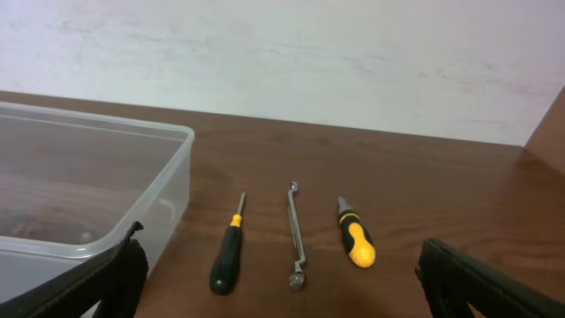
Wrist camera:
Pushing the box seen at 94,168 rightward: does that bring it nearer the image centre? yes
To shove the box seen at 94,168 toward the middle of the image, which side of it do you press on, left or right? left
